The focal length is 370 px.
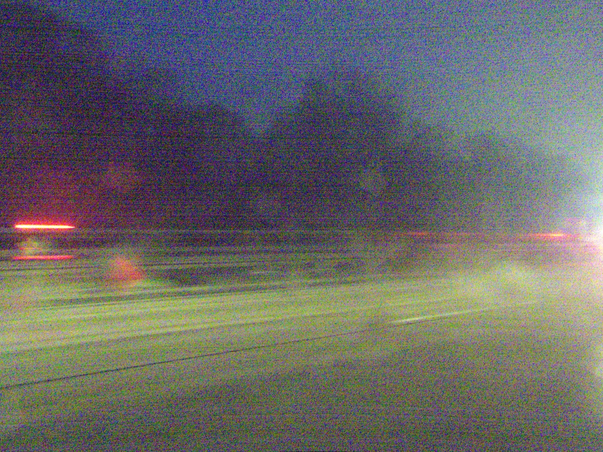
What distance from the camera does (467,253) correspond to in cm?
1451

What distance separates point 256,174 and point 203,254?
120ft

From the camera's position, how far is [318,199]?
43264mm

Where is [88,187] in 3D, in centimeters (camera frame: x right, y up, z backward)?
(-2477, 432, -4494)

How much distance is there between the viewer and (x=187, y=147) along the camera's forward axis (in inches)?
2598

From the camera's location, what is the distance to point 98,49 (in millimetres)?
1245

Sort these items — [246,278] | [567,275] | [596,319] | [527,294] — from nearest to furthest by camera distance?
[596,319], [527,294], [246,278], [567,275]

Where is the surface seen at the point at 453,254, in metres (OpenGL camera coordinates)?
(6.07, -1.09, -14.43)

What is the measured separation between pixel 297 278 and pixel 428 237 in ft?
28.4

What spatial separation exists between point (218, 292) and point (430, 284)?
16.7 feet

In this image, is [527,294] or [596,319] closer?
[596,319]

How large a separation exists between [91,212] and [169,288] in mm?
41575

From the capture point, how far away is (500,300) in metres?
7.29

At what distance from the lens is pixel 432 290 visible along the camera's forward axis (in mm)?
8469

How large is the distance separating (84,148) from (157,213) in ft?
53.1

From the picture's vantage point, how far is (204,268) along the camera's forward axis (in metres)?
10.0

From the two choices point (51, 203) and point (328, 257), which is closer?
point (328, 257)

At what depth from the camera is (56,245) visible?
8.46 metres

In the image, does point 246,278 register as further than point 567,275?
No

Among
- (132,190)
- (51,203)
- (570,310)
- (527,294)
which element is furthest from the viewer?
(132,190)

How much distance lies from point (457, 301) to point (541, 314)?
4.80 ft

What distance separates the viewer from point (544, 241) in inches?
691

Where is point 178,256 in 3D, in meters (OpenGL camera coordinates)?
(-3.05, -0.73, -9.43)
